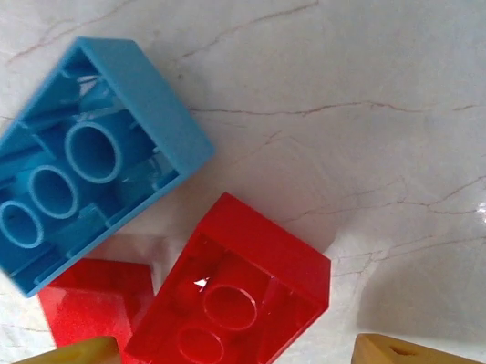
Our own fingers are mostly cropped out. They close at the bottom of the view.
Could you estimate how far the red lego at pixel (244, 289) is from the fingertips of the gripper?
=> 0.025 m
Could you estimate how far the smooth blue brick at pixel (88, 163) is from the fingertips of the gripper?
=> 0.059 m
